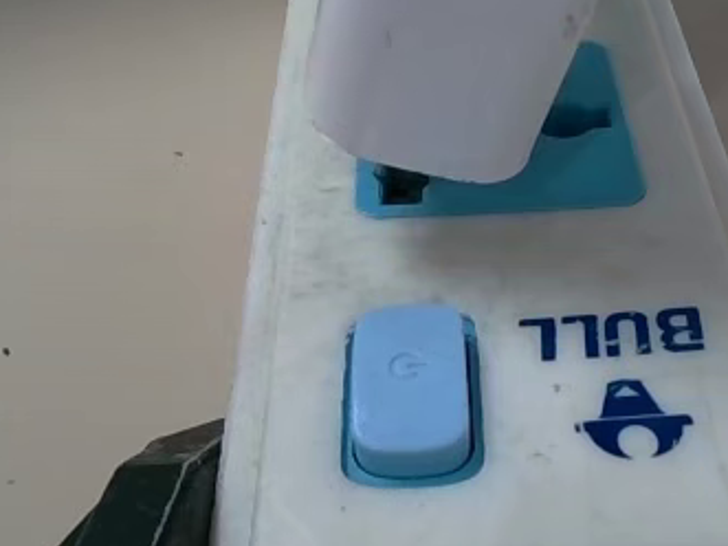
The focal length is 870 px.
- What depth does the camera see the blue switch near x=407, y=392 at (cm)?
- Maybe 8 cm.
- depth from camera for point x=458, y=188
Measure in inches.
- Looks like 4 in.
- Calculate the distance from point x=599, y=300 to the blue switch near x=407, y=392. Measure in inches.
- That's roughly 1 in.
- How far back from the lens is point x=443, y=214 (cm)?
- Close to 9 cm.
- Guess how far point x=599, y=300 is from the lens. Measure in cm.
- It's roughly 8 cm from the lens.
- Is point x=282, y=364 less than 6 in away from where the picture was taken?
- yep
